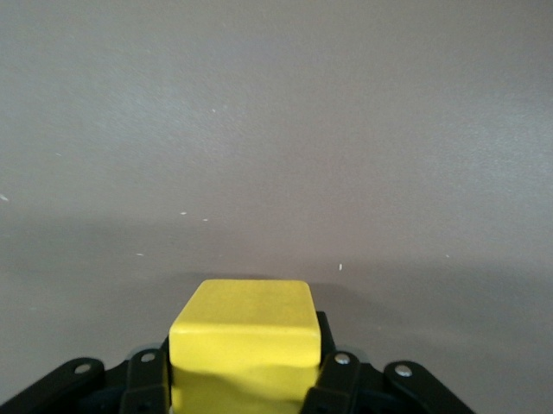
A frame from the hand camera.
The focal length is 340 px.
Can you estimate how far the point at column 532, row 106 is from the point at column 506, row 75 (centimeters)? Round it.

2

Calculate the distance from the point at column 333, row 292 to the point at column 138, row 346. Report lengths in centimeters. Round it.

12

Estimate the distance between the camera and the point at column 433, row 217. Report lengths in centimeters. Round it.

17

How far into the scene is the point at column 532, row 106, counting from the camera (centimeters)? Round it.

16

